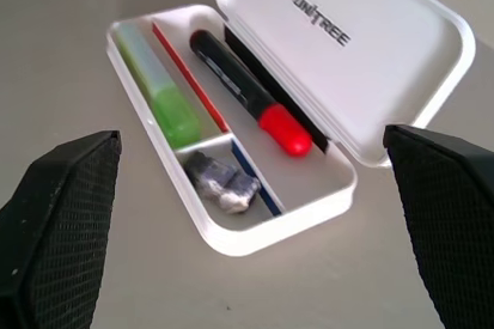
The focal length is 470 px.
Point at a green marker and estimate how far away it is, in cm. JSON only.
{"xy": [171, 109], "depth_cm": 27.9}
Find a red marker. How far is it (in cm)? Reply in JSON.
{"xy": [273, 117], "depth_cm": 28.3}
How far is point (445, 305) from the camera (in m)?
0.077
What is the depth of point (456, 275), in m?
0.074
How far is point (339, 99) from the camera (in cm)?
27.3
